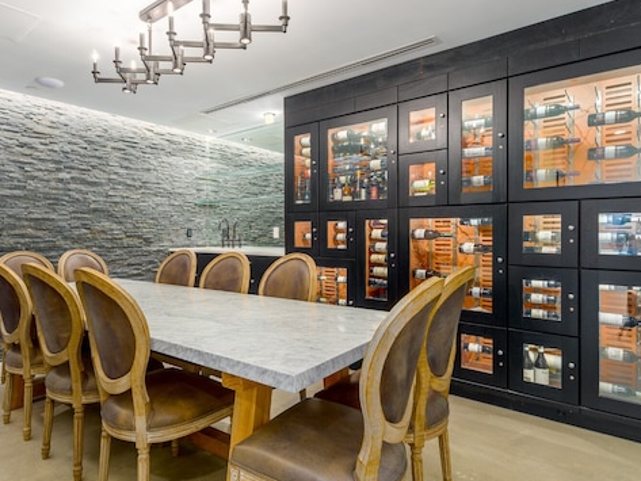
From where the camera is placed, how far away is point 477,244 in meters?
3.06

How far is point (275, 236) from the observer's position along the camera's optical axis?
5148mm

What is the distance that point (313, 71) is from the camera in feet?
11.0

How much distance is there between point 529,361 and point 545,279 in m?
0.53

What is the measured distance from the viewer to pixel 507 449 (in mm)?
2346

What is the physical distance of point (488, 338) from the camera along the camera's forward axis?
2969 mm

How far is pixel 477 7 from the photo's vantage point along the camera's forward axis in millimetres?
2530

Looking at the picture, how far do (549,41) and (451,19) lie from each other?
0.61m

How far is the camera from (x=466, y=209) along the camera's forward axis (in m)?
3.03

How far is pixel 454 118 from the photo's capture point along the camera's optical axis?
3.08m

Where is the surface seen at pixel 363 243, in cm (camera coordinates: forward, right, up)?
(351, 34, -2)

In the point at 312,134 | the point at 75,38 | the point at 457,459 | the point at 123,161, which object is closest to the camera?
the point at 457,459

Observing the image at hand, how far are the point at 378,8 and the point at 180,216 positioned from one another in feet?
11.4

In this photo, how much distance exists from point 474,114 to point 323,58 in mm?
1132

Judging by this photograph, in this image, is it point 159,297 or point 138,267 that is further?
point 138,267

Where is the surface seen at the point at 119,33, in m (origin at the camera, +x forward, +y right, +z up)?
(2.59, -1.26, 1.29)

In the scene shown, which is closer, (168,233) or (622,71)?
(622,71)

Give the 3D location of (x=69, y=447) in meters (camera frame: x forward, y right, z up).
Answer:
(2.14, -1.33, -1.10)

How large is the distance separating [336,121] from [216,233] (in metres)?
2.56

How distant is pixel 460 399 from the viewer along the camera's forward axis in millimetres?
3058

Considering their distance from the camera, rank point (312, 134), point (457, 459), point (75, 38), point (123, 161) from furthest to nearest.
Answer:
point (123, 161) → point (312, 134) → point (75, 38) → point (457, 459)

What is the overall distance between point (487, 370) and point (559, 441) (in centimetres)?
59

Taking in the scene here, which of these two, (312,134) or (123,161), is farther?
(123,161)
